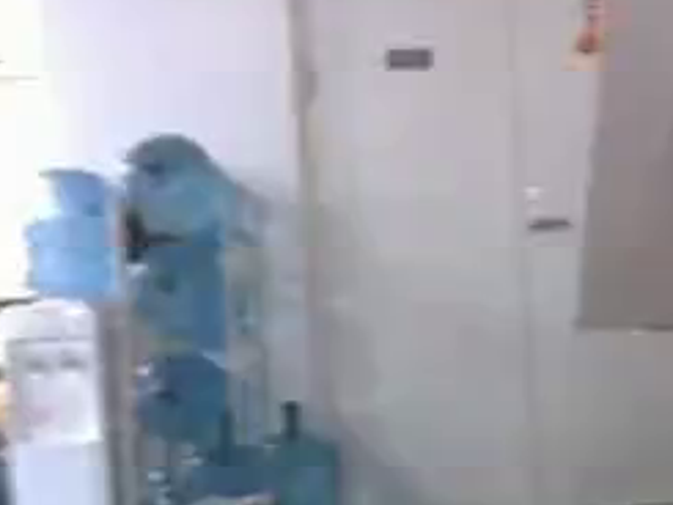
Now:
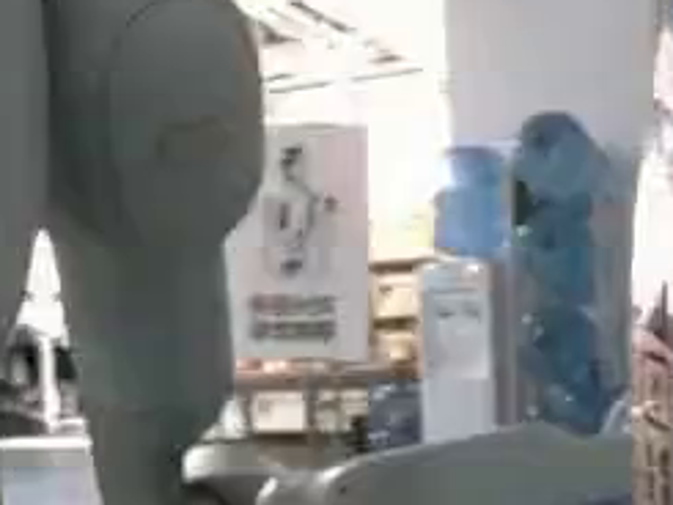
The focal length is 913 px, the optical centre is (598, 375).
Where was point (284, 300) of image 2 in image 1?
out of view
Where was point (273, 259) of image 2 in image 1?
out of view
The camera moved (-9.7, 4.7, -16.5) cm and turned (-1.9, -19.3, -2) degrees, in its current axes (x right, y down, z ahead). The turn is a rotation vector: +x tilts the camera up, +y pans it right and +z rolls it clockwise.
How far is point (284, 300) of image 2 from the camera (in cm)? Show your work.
Match in image 1: out of view, so can't triangulate
Depth by eye ≈ 255.4 cm
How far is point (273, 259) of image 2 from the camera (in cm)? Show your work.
Match in image 1: out of view, so can't triangulate
Depth by eye ≈ 254.9 cm
